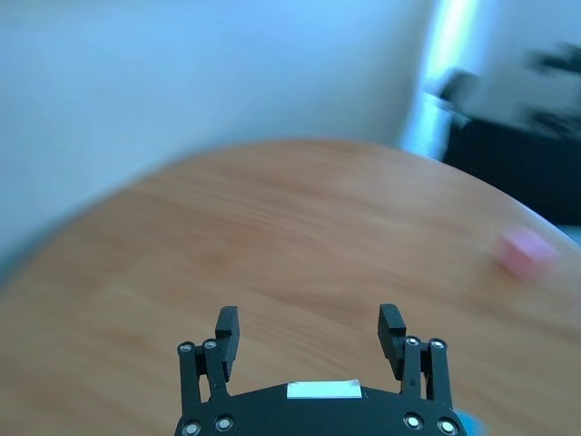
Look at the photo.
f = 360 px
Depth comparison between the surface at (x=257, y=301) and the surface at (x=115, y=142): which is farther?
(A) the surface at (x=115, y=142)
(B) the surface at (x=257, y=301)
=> A
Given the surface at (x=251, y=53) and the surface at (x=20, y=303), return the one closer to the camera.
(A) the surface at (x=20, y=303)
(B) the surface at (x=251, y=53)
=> A
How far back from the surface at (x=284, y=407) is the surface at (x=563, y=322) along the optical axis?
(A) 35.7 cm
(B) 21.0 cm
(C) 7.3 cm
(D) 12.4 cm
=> B
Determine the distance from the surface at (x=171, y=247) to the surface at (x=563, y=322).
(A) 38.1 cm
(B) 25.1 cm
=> A
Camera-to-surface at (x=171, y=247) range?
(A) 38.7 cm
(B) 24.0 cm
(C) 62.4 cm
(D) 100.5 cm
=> A
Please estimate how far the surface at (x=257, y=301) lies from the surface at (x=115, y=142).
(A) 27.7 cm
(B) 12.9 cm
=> A
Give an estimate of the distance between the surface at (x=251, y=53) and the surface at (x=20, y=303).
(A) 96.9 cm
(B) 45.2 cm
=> B
